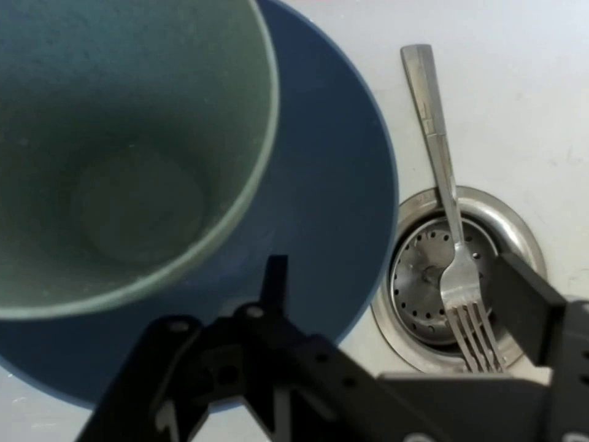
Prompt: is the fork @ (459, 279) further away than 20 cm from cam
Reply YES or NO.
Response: YES

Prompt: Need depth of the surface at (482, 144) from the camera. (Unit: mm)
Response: The surface at (482, 144) sits about 274 mm away.

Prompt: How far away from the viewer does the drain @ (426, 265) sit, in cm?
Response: Depth: 26.7 cm.

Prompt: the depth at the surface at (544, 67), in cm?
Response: 28.4 cm, roughly.

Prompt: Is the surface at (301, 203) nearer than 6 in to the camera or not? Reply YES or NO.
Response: NO

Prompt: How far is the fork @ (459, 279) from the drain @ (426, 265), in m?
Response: Around 0.022 m.

